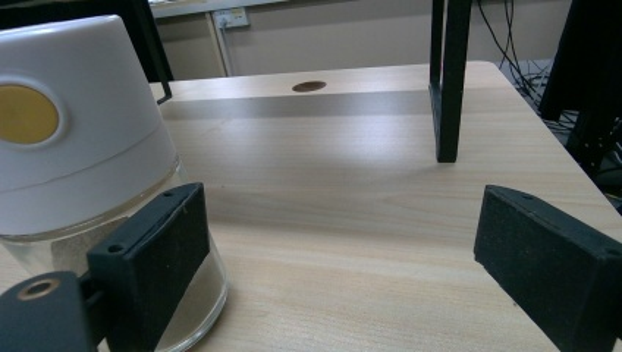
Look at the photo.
**Please tell me the depth of the white-capped jar seen at x=81, y=169 as seen from the camera. In millimeters, please. Format: JSON**
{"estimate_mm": 128}

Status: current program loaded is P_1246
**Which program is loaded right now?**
P_1246

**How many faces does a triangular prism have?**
Five faces

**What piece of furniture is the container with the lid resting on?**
Table

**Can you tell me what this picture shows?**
A clear jar with a white lid stands on a light wooden table between two dark gripper fingers, with black frames and cables further back.

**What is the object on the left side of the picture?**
It is a clear container with a white lid that has a yellow circle on it.

